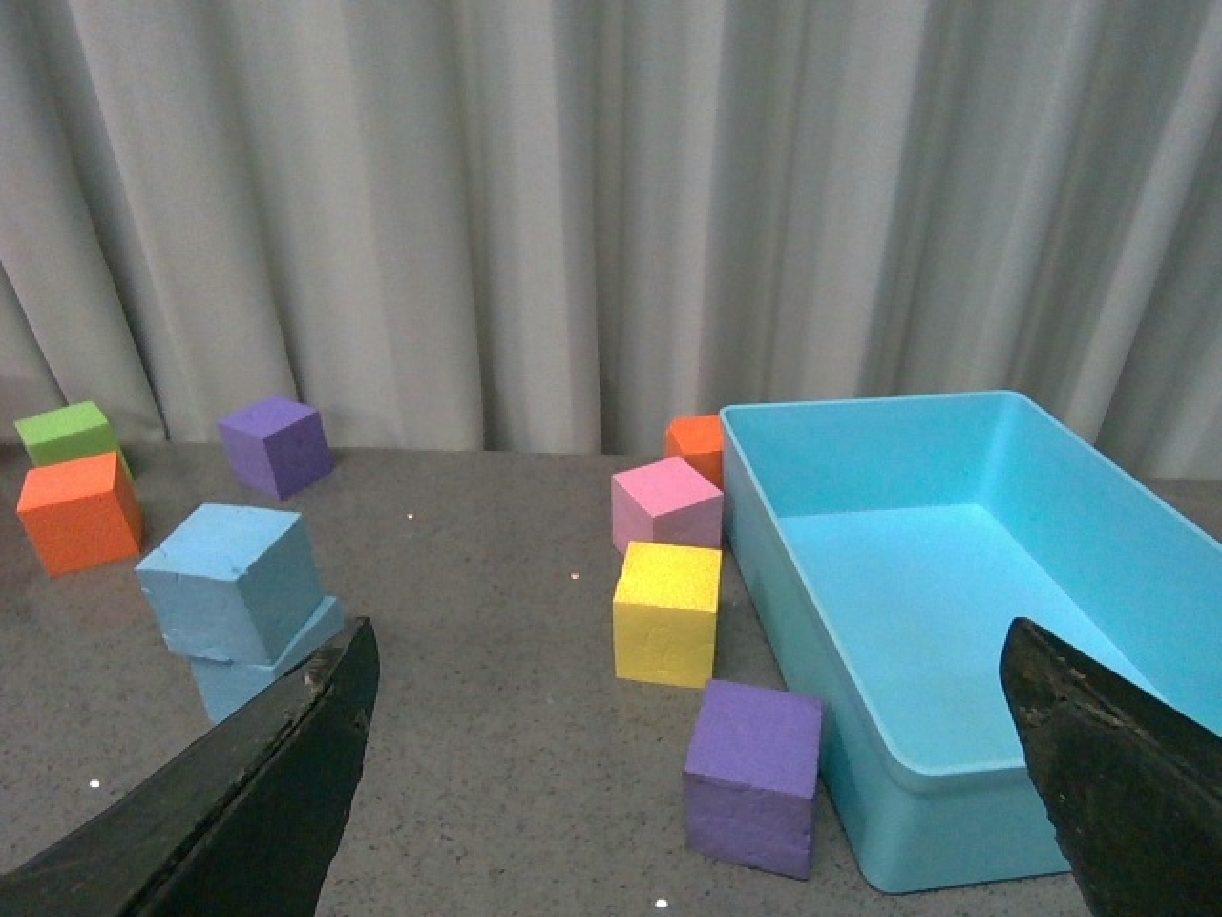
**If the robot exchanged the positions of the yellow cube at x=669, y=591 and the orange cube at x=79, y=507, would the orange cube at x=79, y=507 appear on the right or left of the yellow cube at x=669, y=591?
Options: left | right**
right

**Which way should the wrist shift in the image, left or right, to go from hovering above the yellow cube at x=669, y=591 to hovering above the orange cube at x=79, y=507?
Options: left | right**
left

